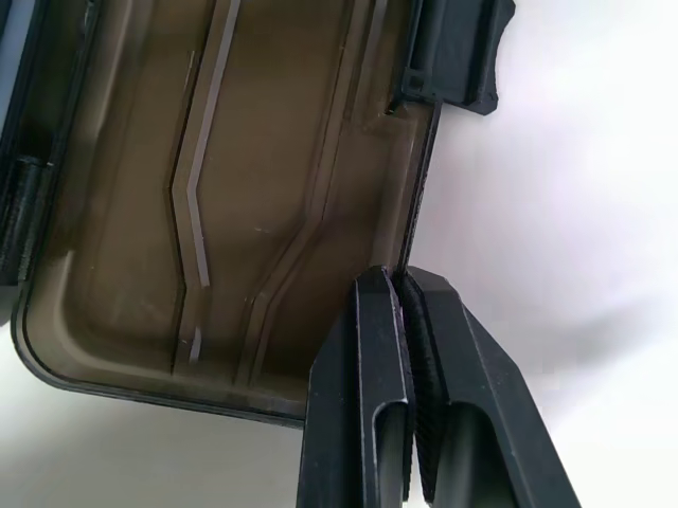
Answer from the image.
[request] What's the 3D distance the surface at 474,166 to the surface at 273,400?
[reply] That's roughly 3.0in.
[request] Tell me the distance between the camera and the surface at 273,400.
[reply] About 3.8in from the camera.
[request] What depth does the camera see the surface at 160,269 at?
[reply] Estimated at 4.0in.
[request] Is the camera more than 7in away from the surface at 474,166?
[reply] no
